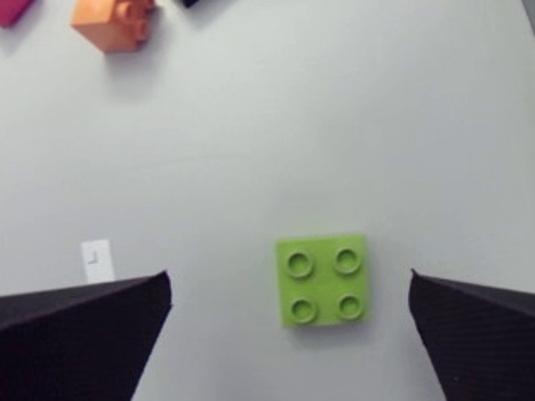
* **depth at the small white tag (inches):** 6
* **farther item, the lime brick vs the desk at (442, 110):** desk
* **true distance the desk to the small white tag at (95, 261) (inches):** 6
